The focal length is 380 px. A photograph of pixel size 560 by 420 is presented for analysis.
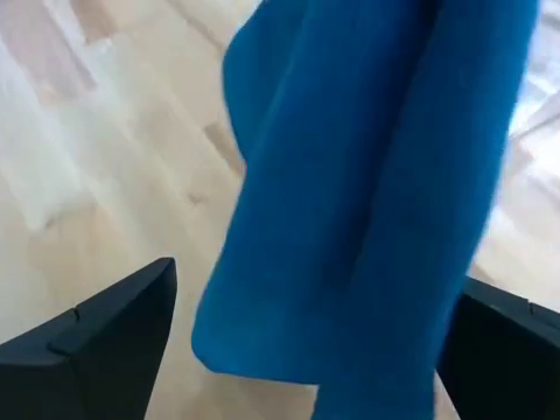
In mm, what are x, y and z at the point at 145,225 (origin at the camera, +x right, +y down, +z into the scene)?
(-85, 10, 236)

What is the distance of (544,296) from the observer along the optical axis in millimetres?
236

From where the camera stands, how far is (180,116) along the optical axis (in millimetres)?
279

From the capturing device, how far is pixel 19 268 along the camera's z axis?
21.7cm

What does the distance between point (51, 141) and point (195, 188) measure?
0.361 feet

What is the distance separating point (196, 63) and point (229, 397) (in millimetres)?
246

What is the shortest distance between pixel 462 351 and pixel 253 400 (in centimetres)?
14.1

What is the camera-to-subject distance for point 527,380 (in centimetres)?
6.7

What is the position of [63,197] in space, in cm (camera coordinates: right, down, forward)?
(-14.1, -0.8, 24.0)

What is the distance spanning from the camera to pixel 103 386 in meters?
0.063

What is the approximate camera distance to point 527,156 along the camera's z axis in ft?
0.938

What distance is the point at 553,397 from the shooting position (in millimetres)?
63

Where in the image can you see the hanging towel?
(361, 186)

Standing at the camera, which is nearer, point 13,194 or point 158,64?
point 13,194

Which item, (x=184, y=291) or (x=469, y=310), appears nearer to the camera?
(x=469, y=310)

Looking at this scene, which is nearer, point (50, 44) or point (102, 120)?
point (102, 120)

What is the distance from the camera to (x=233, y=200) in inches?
9.85
